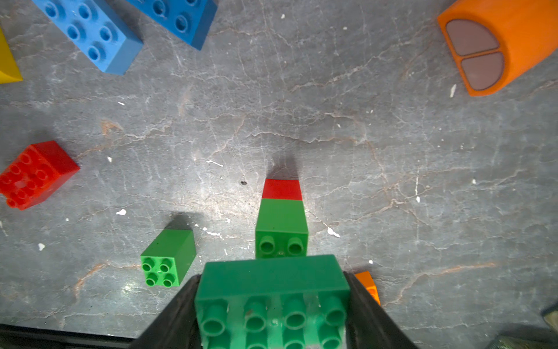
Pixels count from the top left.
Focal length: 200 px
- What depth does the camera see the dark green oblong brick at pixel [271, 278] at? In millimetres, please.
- 83 millimeters
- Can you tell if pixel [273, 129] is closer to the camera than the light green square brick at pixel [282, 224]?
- No
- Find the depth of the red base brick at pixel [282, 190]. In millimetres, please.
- 166 millimeters
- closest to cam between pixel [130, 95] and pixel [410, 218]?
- Pixel [130, 95]
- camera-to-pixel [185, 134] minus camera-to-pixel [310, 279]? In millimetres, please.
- 92 millimeters
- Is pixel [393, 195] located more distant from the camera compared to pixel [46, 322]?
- No
